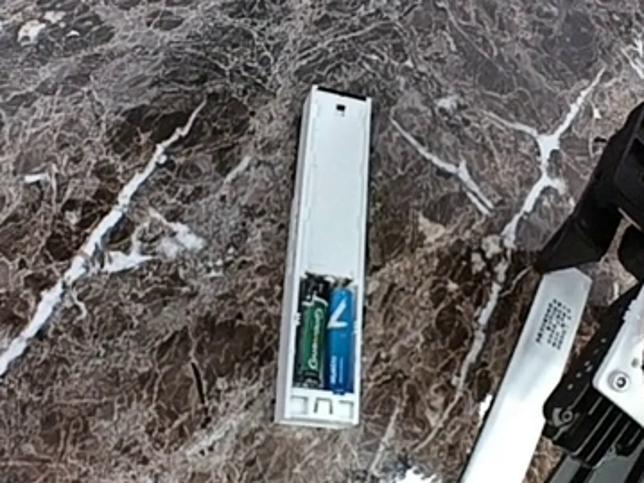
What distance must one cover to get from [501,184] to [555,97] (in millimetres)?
86

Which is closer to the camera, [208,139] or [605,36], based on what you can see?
[208,139]

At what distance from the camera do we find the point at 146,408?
9.05 inches

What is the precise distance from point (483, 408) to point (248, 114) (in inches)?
6.97

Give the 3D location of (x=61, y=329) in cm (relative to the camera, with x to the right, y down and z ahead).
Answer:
(-10.4, 3.6, 23.1)

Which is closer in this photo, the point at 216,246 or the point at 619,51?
the point at 216,246

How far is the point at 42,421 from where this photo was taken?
0.709 feet

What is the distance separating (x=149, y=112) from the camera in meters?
0.277

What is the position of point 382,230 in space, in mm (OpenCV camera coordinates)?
(29, -5, 289)

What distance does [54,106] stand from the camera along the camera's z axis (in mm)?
264

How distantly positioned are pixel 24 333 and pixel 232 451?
9.5 centimetres

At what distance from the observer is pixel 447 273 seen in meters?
0.290

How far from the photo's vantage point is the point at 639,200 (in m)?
0.205

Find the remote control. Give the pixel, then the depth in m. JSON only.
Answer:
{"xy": [327, 245], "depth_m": 0.252}

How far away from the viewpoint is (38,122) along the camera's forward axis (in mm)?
259

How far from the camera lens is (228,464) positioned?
0.231 metres

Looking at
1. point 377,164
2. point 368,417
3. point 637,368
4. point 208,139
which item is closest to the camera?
point 637,368

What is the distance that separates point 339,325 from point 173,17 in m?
0.181

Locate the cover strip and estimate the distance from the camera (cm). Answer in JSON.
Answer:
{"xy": [519, 430], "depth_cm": 26.7}
